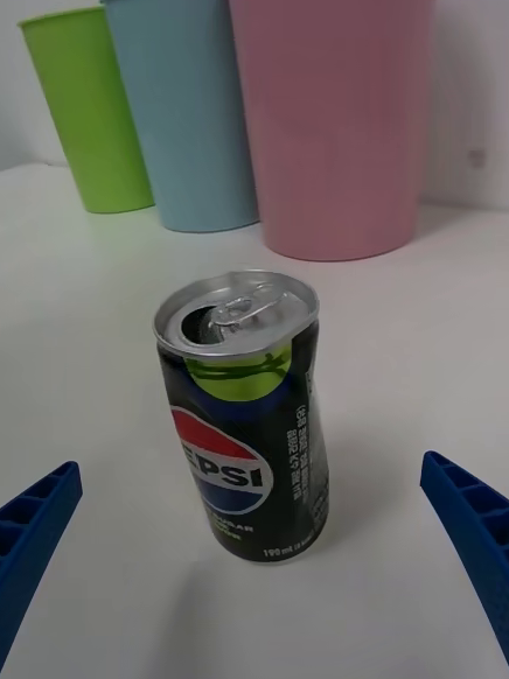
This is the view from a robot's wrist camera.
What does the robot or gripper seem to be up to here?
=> The gripper seems to be lining up to grasp the small object standing between its jaws.
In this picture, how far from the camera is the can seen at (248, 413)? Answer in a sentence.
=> The can seen at (248, 413) lies at roughly 5.2 in from the camera.
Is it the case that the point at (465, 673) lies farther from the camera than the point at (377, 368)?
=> no
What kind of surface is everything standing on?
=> Everything is standing on a smooth, plain white surface, like a tabletop.
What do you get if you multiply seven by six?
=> Forty-two
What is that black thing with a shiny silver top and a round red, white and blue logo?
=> It is a small Pepsi can that has been opened.
